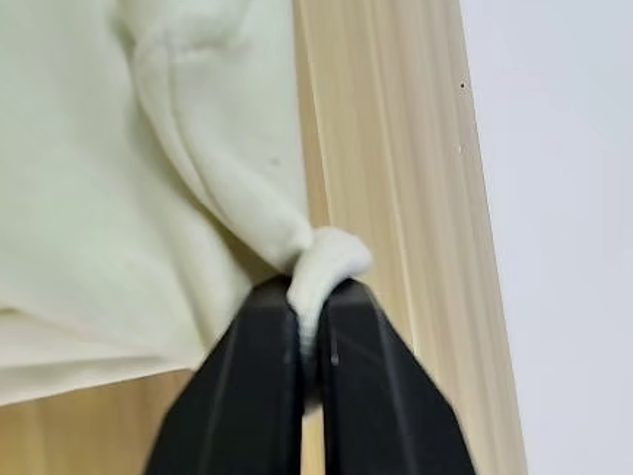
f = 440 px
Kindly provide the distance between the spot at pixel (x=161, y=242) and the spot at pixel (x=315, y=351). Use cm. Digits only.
4.0

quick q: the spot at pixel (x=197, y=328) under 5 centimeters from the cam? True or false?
false

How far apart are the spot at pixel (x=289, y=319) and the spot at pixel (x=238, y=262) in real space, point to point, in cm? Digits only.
2.0

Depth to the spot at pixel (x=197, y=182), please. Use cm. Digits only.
8.5

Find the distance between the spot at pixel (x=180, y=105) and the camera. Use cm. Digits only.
8.8

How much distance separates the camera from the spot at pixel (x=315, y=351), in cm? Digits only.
7.3

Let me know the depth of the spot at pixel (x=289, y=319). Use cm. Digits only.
7.1

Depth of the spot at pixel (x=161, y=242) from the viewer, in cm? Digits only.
8.8

